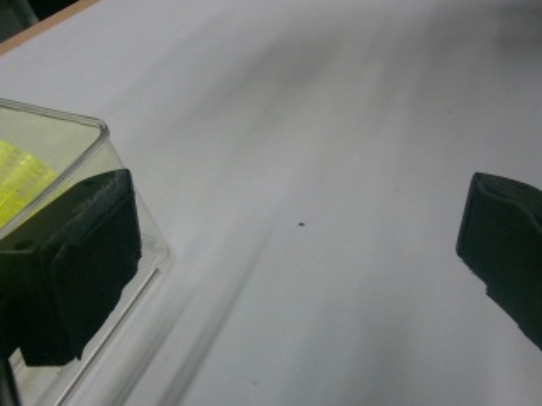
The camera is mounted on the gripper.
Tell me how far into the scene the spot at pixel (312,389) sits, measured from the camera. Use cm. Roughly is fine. 14 cm.
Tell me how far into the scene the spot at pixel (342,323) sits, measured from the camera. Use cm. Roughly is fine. 15 cm.
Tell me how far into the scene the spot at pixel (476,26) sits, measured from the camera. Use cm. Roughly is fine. 30 cm.
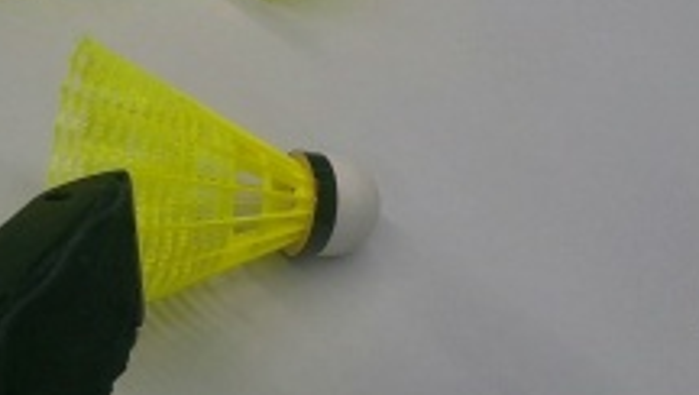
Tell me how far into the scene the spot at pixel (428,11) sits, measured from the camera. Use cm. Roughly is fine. 28 cm.
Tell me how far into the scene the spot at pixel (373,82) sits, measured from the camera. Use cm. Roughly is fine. 24 cm.
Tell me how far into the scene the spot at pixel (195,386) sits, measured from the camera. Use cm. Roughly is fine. 16 cm.
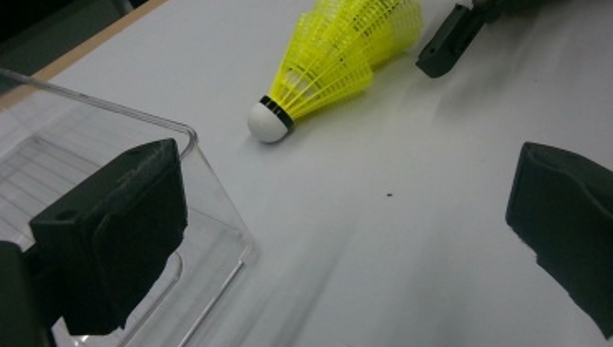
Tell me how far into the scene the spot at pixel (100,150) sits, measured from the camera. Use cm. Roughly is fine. 23 cm.
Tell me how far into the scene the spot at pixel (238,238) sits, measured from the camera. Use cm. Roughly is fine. 19 cm.
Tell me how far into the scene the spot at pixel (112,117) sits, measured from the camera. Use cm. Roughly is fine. 17 cm.
